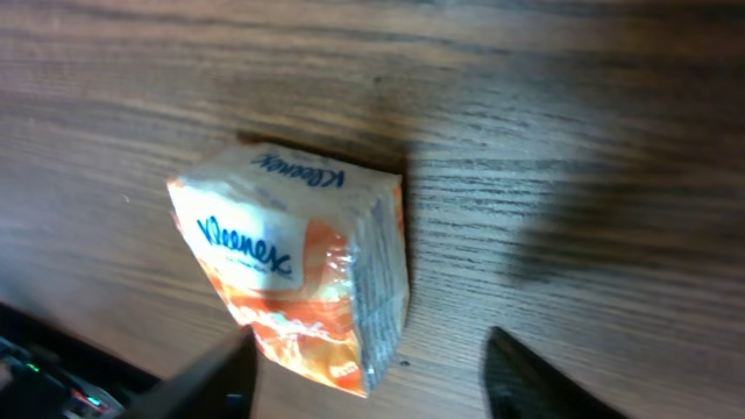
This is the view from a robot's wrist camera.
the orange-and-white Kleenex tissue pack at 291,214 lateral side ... Left.
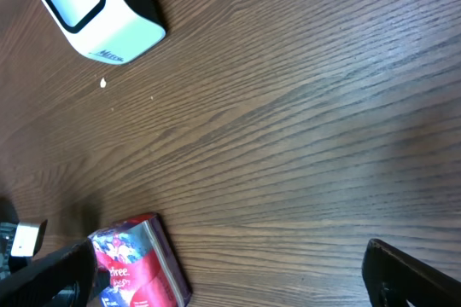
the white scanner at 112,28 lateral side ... Left.
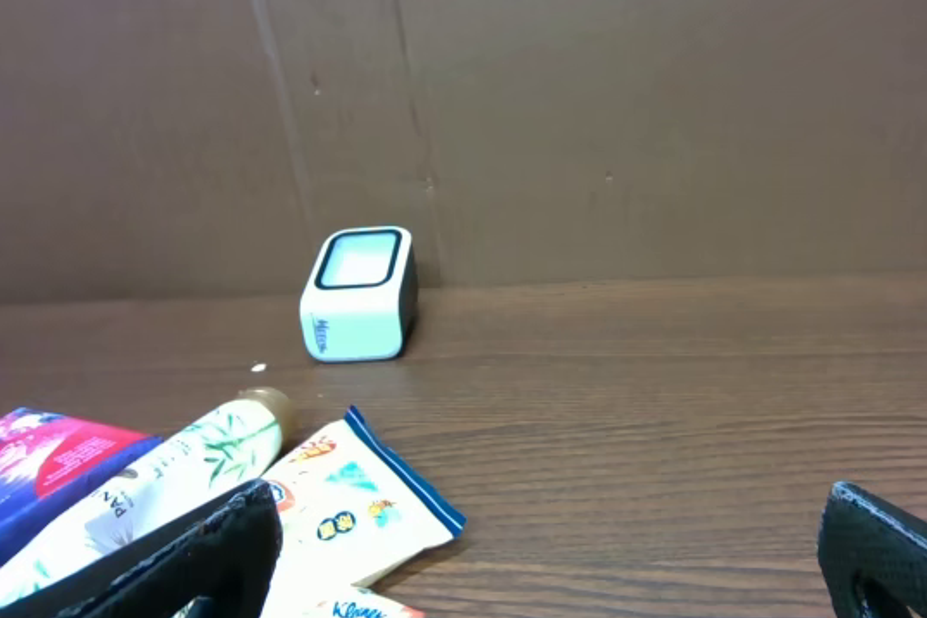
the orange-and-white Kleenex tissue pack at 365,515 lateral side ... Left.
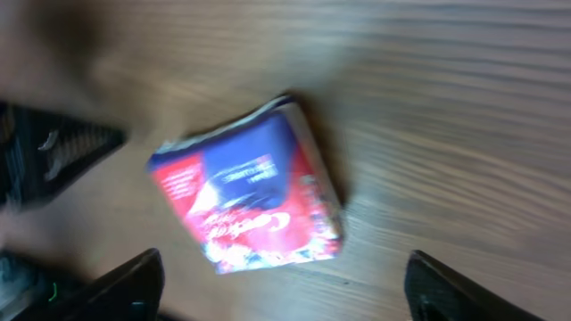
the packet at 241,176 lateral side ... Left.
